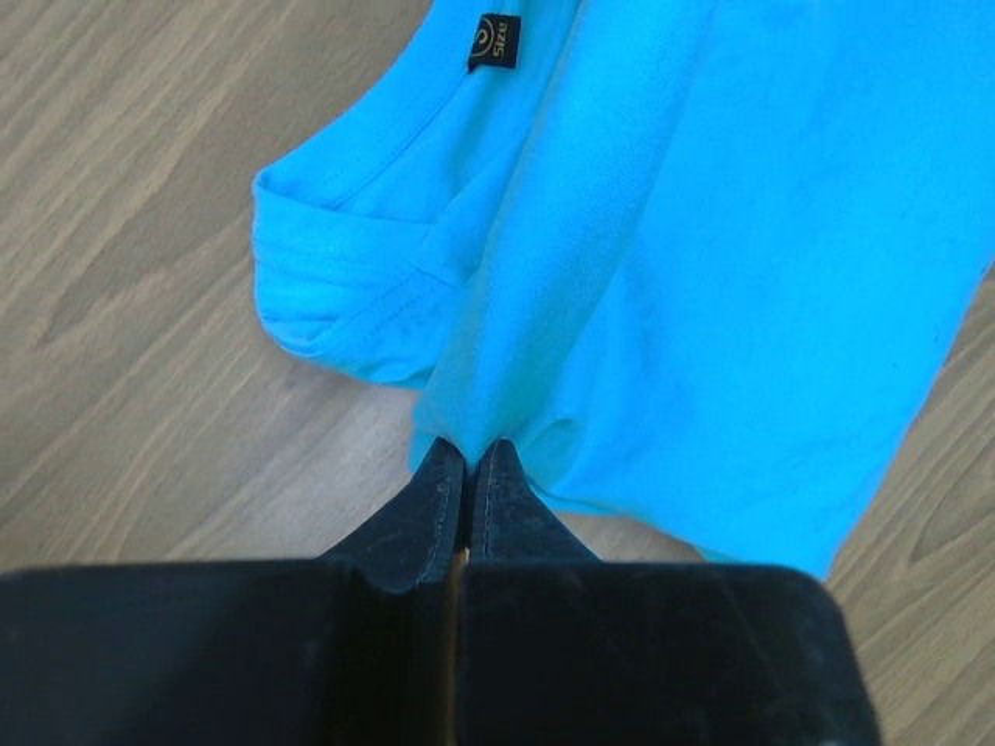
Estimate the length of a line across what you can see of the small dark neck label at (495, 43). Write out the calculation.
Actual span ≈ 1.4 cm
Opposite edges: (475, 41), (518, 46)
Span in the image = √((518 - 475)² + (46 - 41)²) = 43 px
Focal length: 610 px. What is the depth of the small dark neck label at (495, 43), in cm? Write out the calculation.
Depth = focal length × actual span / span in the image = 610 × 1.4 / 43 = 19.9 cm
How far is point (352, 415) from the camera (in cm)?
21.6
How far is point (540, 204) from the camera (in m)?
0.134
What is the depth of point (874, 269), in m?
0.194
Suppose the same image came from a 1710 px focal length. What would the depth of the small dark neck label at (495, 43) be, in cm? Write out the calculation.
Depth = focal length × actual span / span in the image = 1710 × 1.4 / 43 = 55.7 cm
